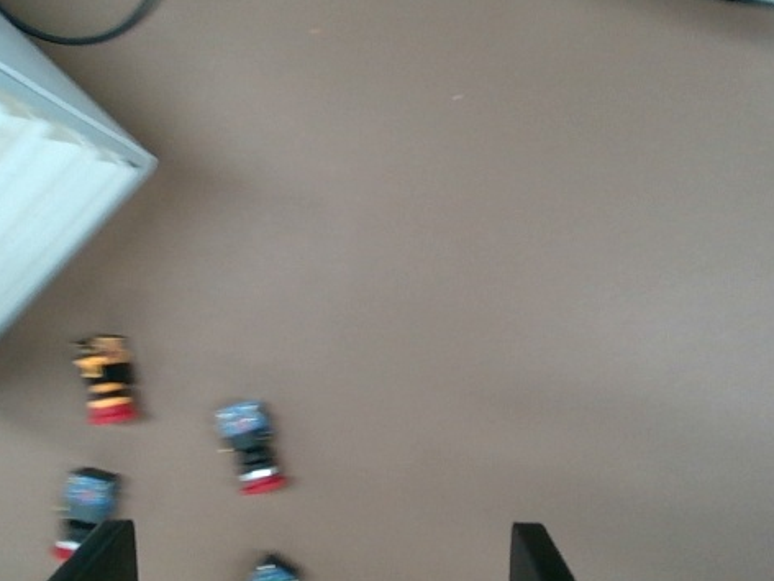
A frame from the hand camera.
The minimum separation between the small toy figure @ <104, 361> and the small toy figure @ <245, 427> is 69 mm.
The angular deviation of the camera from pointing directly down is 2°.
